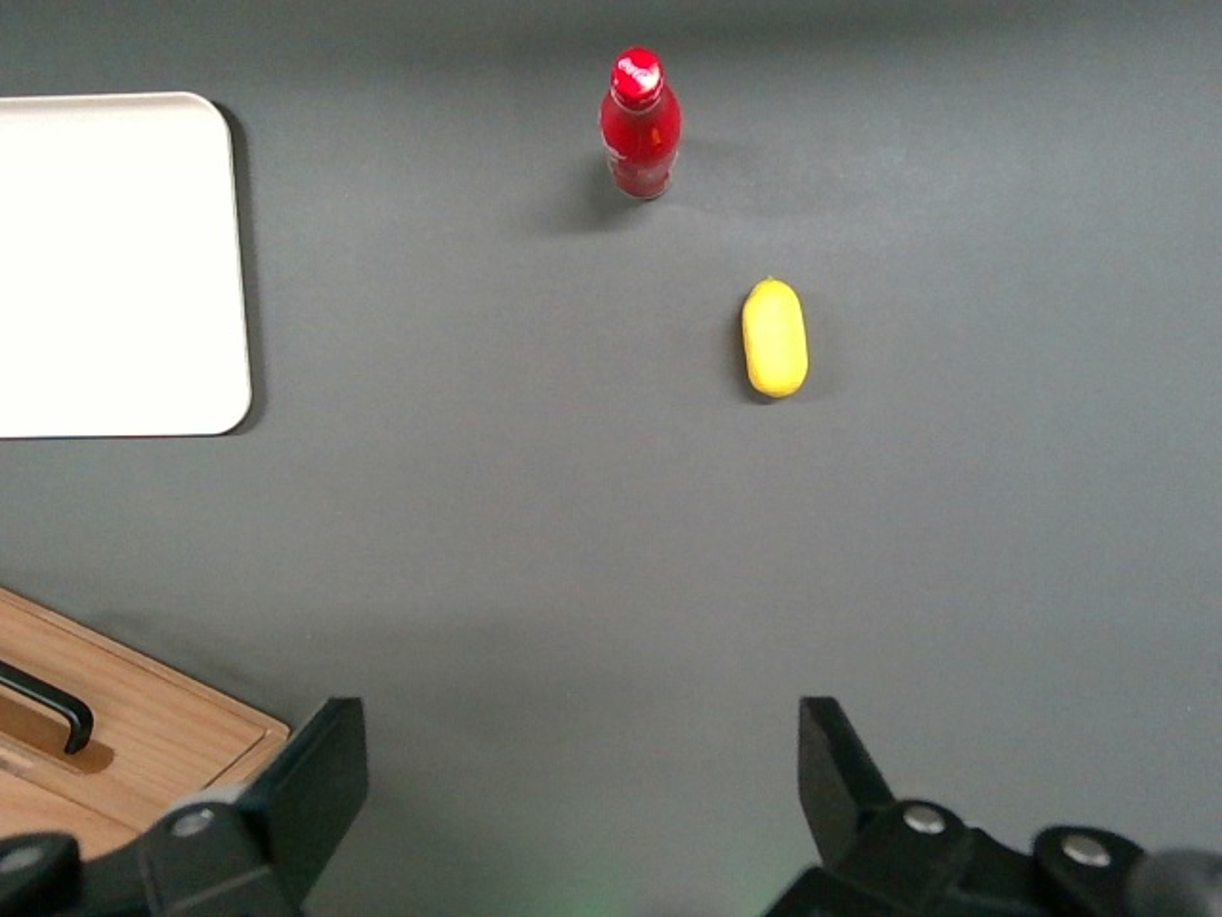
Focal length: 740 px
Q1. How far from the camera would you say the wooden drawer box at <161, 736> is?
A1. 56.5 cm

